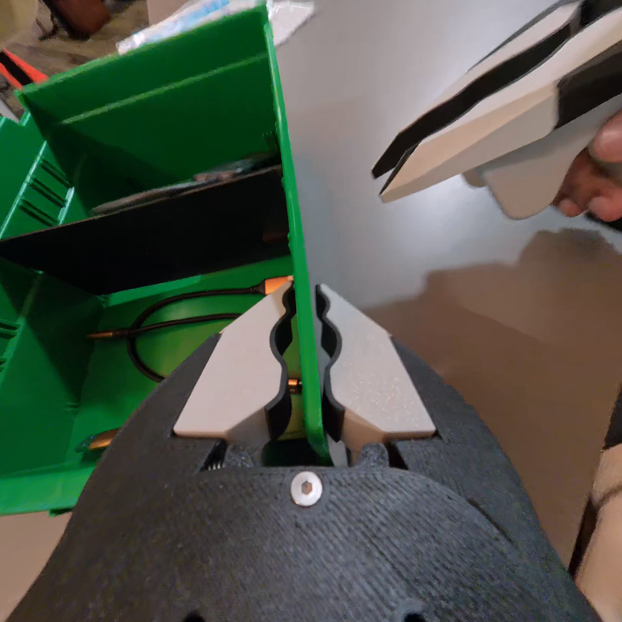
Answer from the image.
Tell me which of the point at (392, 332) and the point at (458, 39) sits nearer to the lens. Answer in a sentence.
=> The point at (392, 332) is closer.
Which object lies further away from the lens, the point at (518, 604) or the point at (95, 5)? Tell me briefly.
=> Looks like the point at (95, 5).
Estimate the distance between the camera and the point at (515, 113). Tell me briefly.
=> Close to 9.3 cm.
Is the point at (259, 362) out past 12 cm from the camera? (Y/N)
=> N.
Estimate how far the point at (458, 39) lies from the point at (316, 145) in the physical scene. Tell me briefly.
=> Roughly 20.7 cm.
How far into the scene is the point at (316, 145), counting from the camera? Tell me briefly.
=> 26.9 cm or so.
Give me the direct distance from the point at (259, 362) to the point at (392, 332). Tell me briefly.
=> Looks like 11.8 cm.
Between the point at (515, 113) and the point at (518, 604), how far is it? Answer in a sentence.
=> My estimate is 13.3 cm.
